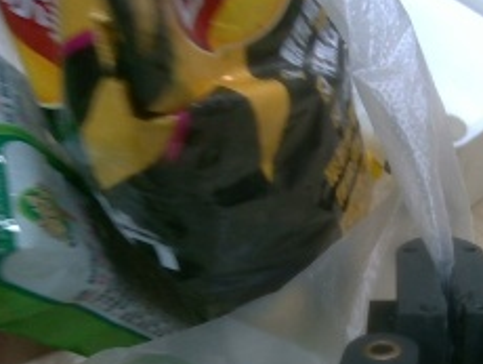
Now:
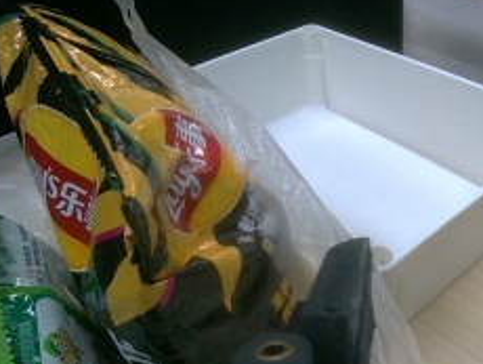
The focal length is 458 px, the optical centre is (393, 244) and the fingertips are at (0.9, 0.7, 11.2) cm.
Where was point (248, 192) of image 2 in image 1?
[298, 2]
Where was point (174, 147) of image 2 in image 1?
out of view
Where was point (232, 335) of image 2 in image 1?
[271, 215]
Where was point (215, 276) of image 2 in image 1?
[250, 122]
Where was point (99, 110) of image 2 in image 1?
out of view
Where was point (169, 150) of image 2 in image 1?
out of view
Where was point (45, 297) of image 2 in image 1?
[16, 141]
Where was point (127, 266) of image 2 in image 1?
[109, 88]
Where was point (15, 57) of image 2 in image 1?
out of view
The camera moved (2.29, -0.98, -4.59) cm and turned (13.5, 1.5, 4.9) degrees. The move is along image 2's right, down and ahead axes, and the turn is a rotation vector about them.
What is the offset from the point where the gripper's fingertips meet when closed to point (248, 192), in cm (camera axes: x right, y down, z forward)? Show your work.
In image 1: (298, 2)
Lens distortion: small
Corrected for the turn = (298, 2) rotated by (-13.5, -1.5, -4.9) degrees = (280, 134)
Parallax in y = 134 - 192 = -58 px
Pixels from centre = 134 - 244 = -110 px
Depth = (focal length * move down - pixels from centre * move ahead) / parallax = (458 * (-0.98) - (-110) * (-4.59)) / (-58) = (-448.84 - 504.9) / (-58) = -953.74 / (-58) = 16.4 cm
Right of the camera = (x - centre x) * depth / focal length = (248 - 393) * 16.4 / 458 = -5.2 cm
Down from the camera = (y - centre y) * depth / focal length = (192 - 244) * 16.4 / 458 = -1.9 cm
From the fingertips = (right, down, depth) - fingertips = (-5.2, -1.9, 16.4) - (0.9, 0.7, 11.2) = (-6.1, -2.6, 5.2) cm
Between the fingers? no
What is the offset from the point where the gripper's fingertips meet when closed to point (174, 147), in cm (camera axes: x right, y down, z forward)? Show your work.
In image 1: out of view, so can't triangulate
Depth ~ 13.8 cm
Right of the camera = (x - centre x) * depth / focal length = (174 - 393) * 13.8 / 458 = -6.6 cm
Down from the camera = (y - centre y) * depth / focal length = (147 - 244) * 13.8 / 458 = -2.9 cm
From the fingertips = (right, down, depth) - fingertips = (-6.6, -2.9, 13.8) - (0.9, 0.7, 11.2) = (-7.5, -3.6, 2.6) cm
Between the fingers? no
